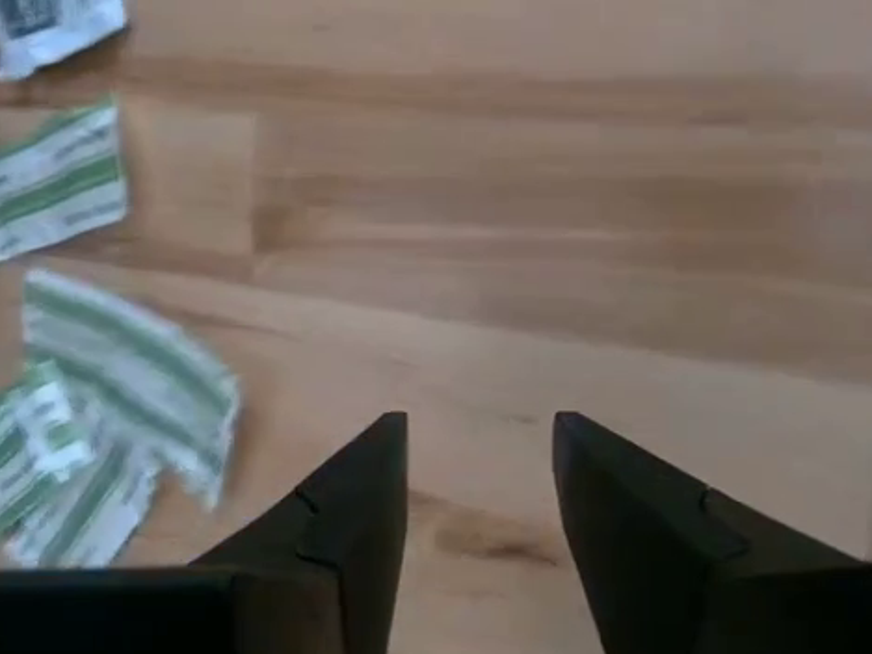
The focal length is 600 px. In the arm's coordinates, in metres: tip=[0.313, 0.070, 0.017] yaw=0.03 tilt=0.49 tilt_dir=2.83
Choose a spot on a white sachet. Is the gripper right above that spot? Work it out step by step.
White sachet: pixel (45, 26)
Where the gripper would land: (530, 395)
Error right in the picture ≈ -0.144 m
Error up in the picture ≈ 0.090 m
Picture right, in the arm's axes = (cos(yaw), sin(yaw)) = (cos(0.03), sin(0.03)) = (1.000, 0.030)
Picture up, in the arm's axes = (-sin(yaw), cos(yaw)) = (-0.030, 1.000)
Move = error right × picture right + error up × picture up = -0.144 × (1.000, 0.030) + 0.090 × (-0.030, 1.000) = (-0.147, 0.086) m
Target = tip + move = (0.313, 0.070) + (-0.147, 0.086) = (0.166, 0.156) m
Distance to move = √((-0.147)² + 0.086²) = 0.170 m
Lined up (within 0.02 m)? 0.170 ≥ 0.02, so no
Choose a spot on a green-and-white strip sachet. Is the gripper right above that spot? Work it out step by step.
Green-and-white strip sachet: pixel (45, 194)
Where the gripper would land: (530, 395)
Error right in the picture ≈ -0.153 m
Error up in the picture ≈ 0.044 m
Picture right, in the arm's axes = (cos(yaw), sin(yaw)) = (cos(0.03), sin(0.03)) = (1.000, 0.030)
Picture up, in the arm's axes = (-sin(yaw), cos(yaw)) = (-0.030, 1.000)
Move = error right × picture right + error up × picture up = -0.153 × (1.000, 0.030) + 0.044 × (-0.030, 1.000) = (-0.154, 0.039) m
Target = tip + move = (0.313, 0.070) + (-0.154, 0.039) = (0.159, 0.109) m
Distance to move = √((-0.154)² + 0.039²) = 0.159 m
Lined up (within 0.02 m)? 0.159 ≥ 0.02, so no
